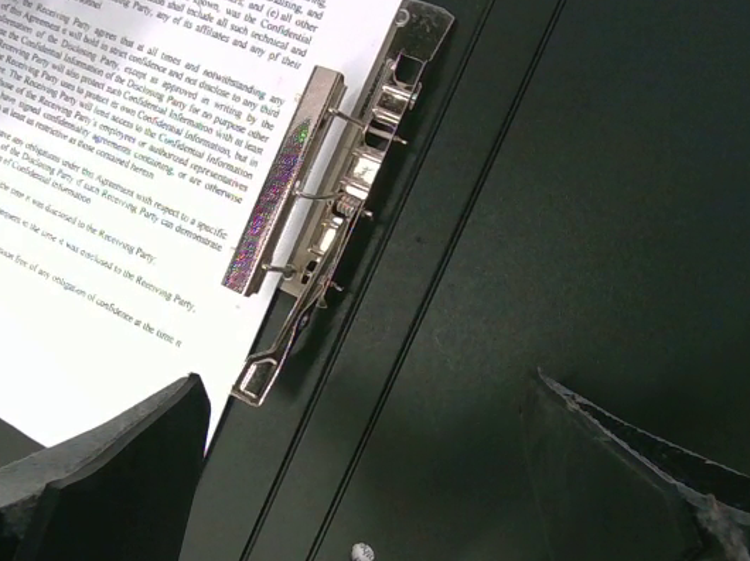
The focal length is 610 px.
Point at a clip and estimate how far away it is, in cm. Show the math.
Position in the image: (423, 21)
Edges: (270, 173), (370, 217)
Size in the image = √((370 − 270)² + (217 − 173)²) = 109 px
Actual size ≈ 3.3 cm
Depth = focal length × actual size ÷ size in the image = 610 × 3.3 ÷ 109 = 18.5 cm
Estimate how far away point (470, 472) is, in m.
0.18
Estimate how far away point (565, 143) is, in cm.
18.0
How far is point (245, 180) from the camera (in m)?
0.20
